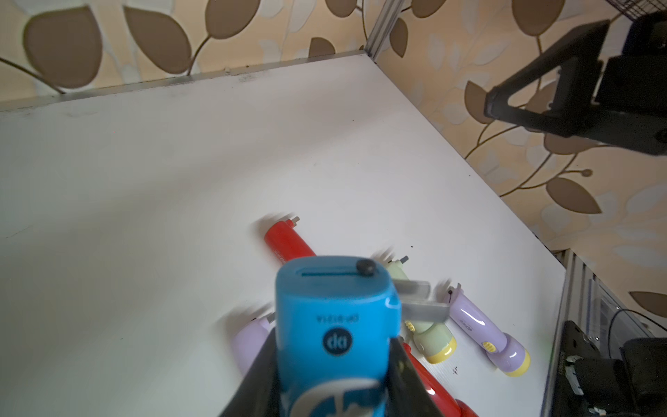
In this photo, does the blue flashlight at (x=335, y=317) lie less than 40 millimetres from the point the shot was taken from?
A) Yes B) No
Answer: B
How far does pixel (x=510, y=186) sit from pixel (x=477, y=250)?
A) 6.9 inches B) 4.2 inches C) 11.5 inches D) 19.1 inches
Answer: C
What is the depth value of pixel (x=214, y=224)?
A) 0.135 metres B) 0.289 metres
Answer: B
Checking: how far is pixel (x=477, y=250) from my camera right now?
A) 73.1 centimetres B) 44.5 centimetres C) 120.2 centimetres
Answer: B
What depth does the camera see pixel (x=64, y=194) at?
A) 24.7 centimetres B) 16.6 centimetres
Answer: A
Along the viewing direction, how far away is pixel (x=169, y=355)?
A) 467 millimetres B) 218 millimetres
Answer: B
